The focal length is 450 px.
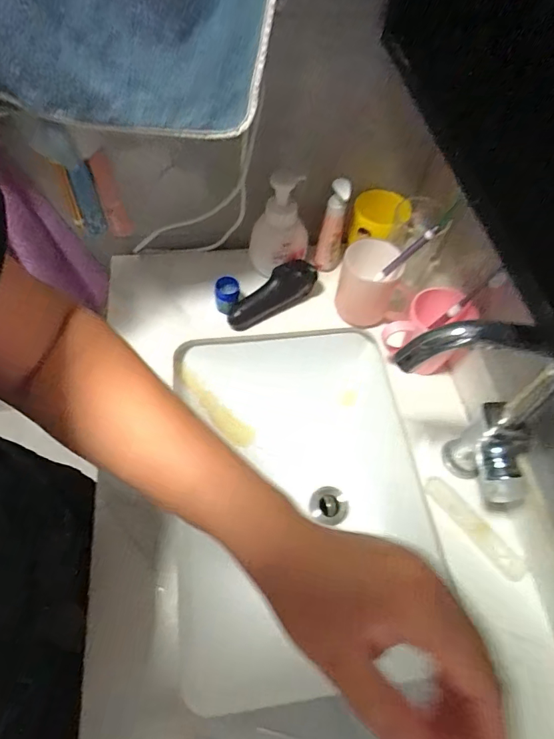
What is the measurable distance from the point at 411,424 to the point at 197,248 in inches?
17.00

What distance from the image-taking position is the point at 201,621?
1.625ft

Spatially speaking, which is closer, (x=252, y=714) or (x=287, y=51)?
(x=252, y=714)

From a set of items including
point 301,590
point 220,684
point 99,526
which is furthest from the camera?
point 99,526

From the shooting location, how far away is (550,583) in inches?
19.33

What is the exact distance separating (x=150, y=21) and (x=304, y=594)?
44.0cm

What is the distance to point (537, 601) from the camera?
1.621 feet

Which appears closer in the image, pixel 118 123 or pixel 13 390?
pixel 13 390

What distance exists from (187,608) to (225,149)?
2.024ft

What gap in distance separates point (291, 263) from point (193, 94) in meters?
0.295

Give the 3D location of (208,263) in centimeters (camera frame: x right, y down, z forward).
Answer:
(-11.3, -17.4, 73.8)

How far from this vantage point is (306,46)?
21.47 inches

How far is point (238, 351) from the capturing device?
0.670 m

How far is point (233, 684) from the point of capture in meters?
0.457

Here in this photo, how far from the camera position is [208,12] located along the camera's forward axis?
14.79 inches

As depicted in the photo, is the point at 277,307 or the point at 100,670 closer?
the point at 100,670

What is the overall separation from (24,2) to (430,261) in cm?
55.0

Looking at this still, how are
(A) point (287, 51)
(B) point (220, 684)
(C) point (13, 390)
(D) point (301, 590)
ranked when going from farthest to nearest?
1. (A) point (287, 51)
2. (B) point (220, 684)
3. (C) point (13, 390)
4. (D) point (301, 590)

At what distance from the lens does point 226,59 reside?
39.2 cm

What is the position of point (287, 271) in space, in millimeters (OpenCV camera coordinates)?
(16, -144, 665)

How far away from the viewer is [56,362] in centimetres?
30.7

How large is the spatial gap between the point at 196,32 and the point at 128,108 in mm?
85

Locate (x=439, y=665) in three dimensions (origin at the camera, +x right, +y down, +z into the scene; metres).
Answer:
(0.075, 0.137, 0.208)
